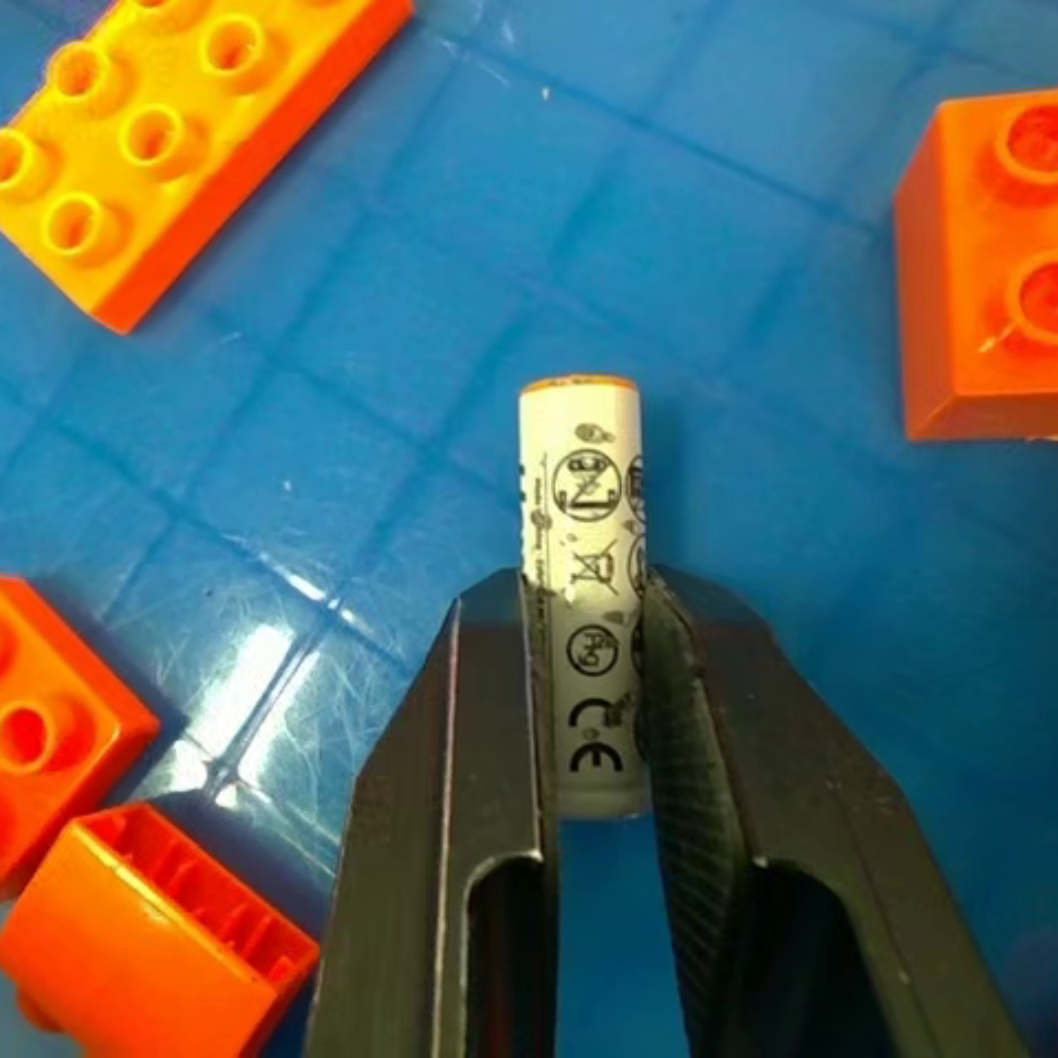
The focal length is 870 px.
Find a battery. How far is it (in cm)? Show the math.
Location: (580, 419)
Edges: (580, 375), (590, 816)
Span in pixels = √((590 - 580)² + (816 - 375)²) = 441 px
True span ≈ 4.7 cm
Depth = focal length · true span / span in pixels = 870 · 4.7 / 441 = 9.3 cm
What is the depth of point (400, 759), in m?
0.07
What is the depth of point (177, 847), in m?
0.11
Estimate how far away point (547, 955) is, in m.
0.06
